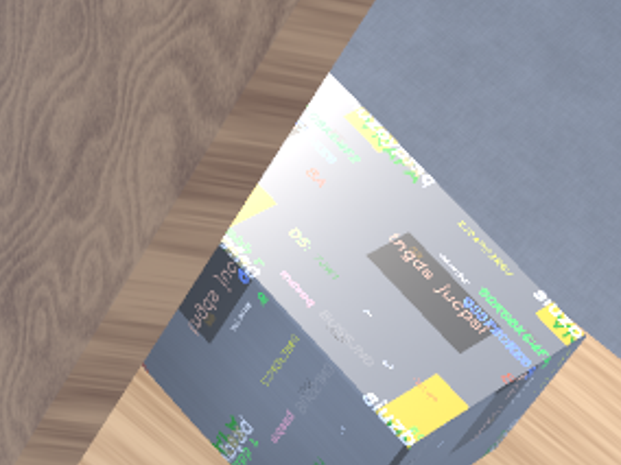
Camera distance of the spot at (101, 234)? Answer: 0.589 m
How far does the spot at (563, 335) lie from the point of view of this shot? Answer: 0.808 m
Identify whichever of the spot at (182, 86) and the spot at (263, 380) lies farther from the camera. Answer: The spot at (263, 380)
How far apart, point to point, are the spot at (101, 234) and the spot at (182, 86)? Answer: 0.047 m
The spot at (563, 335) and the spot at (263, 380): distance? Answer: 0.097 m
